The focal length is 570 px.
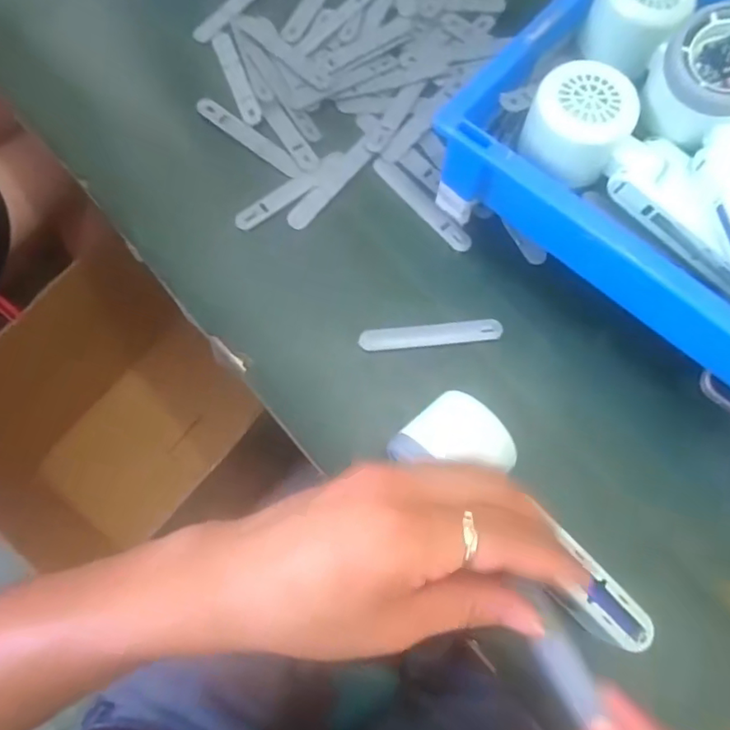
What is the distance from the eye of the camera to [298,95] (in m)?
0.424

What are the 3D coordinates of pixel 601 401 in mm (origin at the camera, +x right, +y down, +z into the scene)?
(160, 25, 383)

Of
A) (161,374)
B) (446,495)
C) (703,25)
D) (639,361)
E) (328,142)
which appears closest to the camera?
(446,495)

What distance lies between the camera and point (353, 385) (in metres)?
0.370

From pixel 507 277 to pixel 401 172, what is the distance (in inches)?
4.24

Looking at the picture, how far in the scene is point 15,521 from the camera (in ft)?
2.446

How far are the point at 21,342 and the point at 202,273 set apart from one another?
1.160 feet

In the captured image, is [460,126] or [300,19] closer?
[460,126]

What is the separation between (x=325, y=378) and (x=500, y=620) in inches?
7.41

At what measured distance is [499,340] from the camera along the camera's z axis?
0.380 meters

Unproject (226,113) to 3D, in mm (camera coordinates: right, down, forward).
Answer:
(-102, -186, 419)

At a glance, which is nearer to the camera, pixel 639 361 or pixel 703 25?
pixel 703 25

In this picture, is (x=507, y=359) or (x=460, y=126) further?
(x=507, y=359)

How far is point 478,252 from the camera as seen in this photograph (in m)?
0.398

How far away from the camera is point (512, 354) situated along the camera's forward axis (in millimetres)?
381

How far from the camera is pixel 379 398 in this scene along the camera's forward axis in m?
0.367

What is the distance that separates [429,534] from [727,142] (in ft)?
0.864

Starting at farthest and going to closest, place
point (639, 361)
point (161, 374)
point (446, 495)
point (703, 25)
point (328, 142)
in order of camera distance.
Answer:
point (161, 374) → point (328, 142) → point (639, 361) → point (703, 25) → point (446, 495)

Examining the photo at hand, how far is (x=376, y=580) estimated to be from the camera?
20.6 centimetres

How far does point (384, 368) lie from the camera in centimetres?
37.1

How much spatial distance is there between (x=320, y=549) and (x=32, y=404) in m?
0.608

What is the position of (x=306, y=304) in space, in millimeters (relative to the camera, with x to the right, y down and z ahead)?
(-40, -41, 387)

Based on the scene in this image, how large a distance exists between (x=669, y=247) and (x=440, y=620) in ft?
0.798
